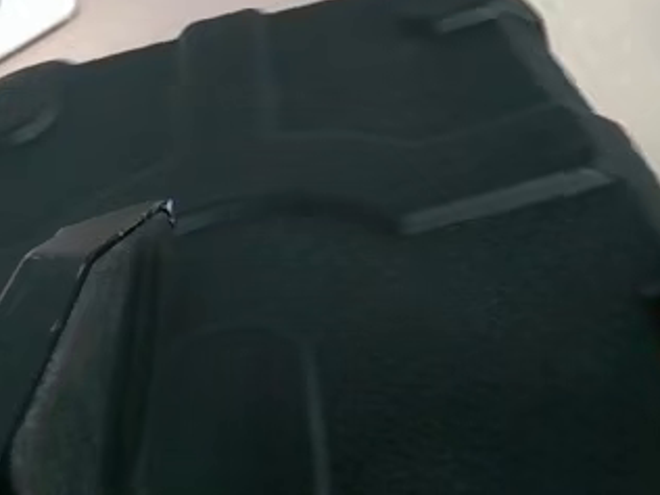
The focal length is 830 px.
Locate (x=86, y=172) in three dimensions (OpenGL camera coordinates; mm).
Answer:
(-45, 14, -153)

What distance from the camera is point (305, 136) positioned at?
141 millimetres

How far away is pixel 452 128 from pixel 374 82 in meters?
0.02

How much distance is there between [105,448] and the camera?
0.253 feet

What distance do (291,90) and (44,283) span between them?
0.09m

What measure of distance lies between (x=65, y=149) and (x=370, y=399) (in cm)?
9.0

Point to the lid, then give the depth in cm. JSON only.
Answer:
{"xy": [385, 312], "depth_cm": 11.0}

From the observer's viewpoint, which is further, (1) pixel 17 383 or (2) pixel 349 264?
(2) pixel 349 264

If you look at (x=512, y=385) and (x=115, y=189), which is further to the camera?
(x=115, y=189)

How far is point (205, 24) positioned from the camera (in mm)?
178

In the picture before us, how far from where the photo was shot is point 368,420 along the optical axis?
99mm

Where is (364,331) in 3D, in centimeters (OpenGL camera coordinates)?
(0.4, -1.1, -10.8)

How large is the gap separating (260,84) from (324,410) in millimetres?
76

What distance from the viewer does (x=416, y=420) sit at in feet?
0.32

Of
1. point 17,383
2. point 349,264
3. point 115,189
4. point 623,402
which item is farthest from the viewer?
point 115,189

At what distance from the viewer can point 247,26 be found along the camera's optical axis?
0.568 feet

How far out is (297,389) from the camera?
0.339 ft

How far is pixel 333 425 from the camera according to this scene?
0.10 meters
